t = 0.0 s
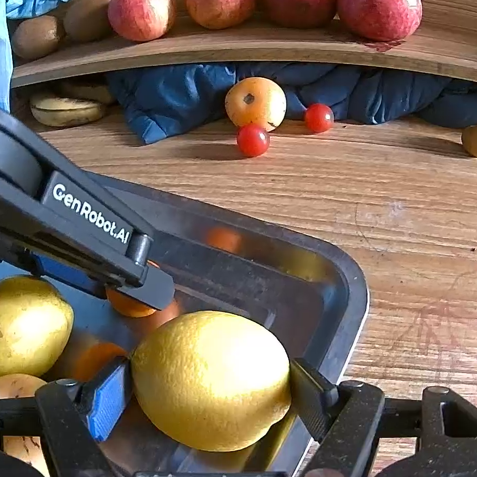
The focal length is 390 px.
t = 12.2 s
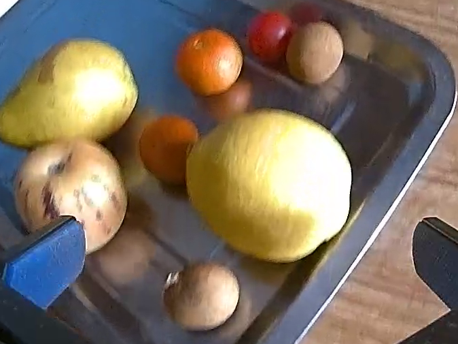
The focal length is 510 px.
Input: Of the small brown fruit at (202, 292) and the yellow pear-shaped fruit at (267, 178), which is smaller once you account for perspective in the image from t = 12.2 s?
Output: small brown fruit
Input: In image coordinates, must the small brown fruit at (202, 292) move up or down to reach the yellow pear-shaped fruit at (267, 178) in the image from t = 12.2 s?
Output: up
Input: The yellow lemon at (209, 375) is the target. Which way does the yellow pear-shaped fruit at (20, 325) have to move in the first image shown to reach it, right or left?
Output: right
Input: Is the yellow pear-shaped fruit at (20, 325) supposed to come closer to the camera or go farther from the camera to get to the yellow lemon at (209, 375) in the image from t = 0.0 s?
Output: closer
